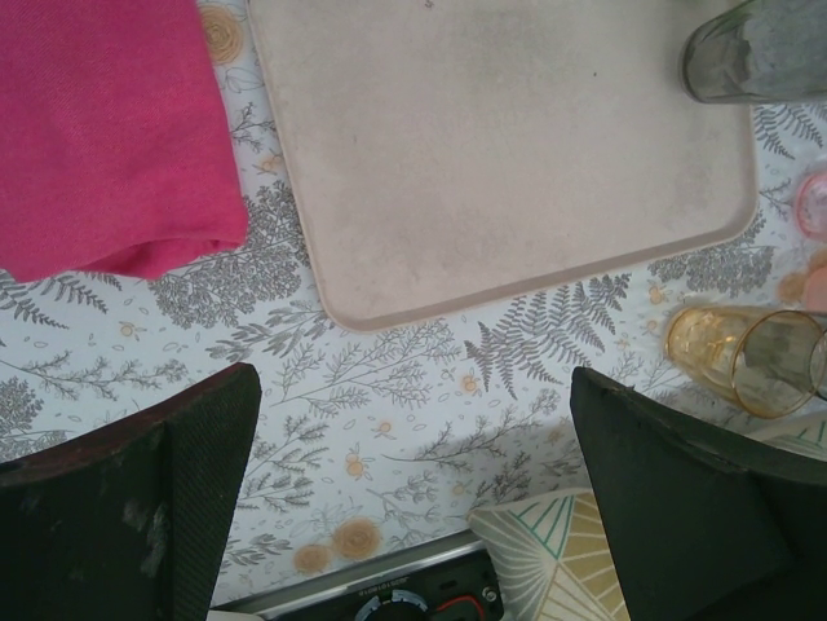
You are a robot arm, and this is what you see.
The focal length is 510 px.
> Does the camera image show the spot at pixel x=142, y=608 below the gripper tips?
Yes.
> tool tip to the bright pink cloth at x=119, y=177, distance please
Estimated at 259mm.
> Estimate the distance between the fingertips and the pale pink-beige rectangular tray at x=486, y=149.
roughly 288mm
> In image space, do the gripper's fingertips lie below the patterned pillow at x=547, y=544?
No.
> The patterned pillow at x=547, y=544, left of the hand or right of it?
Should be right.
